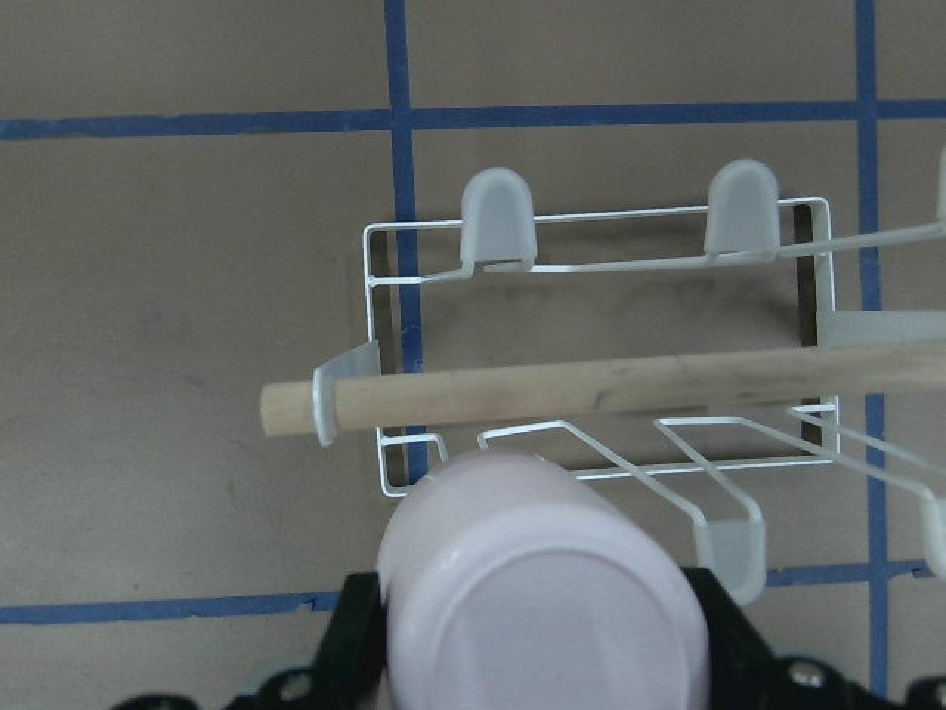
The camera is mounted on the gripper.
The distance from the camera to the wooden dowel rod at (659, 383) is 0.173 meters.
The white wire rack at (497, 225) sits 0.185 meters from the camera.
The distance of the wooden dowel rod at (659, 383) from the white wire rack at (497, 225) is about 0.060 meters.
